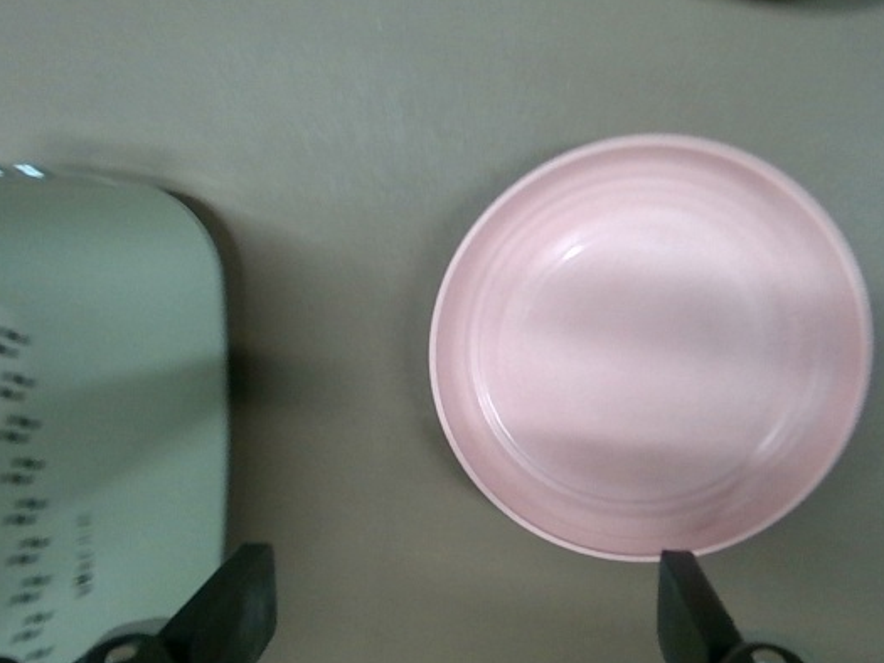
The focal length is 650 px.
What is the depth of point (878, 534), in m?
0.33
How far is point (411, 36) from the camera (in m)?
0.30
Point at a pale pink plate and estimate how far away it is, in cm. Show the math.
Location: (652, 345)
Opposite edges: (430, 348), (871, 348)
Size in pixels = 871 − 430 = 441 px
Physical size ≈ 20.3 cm
Depth = focal length × physical size / size in pixels = 650 × 20.3 / 441 = 29.9 cm
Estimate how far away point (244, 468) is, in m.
0.35
